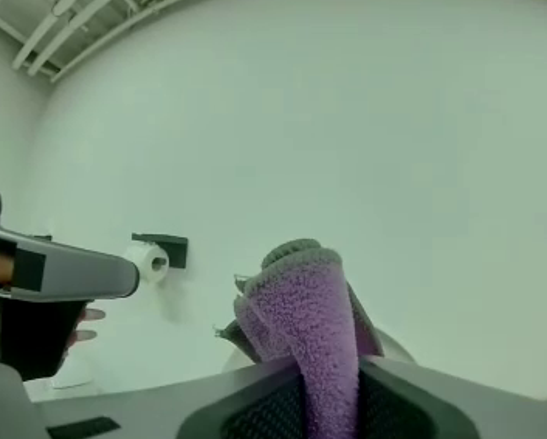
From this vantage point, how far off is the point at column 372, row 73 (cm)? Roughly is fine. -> 65 cm
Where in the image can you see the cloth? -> column 310, row 369
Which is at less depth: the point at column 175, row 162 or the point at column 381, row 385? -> The point at column 381, row 385
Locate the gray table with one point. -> Gray table not visible
